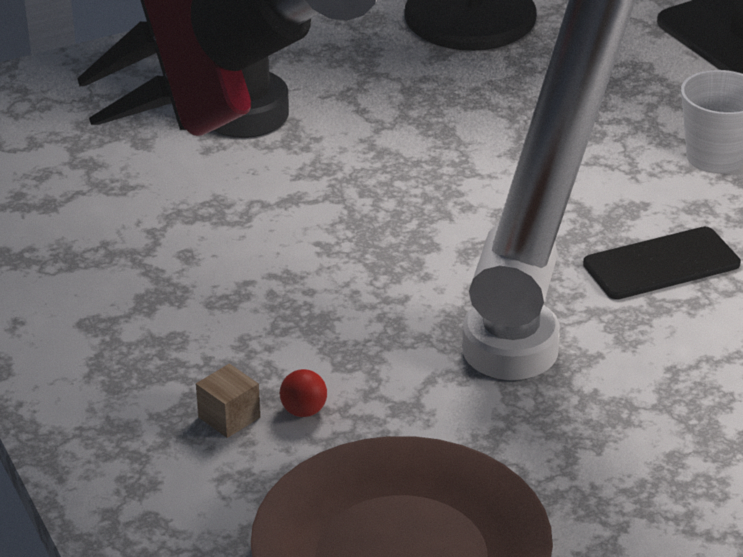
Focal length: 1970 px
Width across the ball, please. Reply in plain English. 4 cm wide.
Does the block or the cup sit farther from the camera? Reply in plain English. That would be the cup.
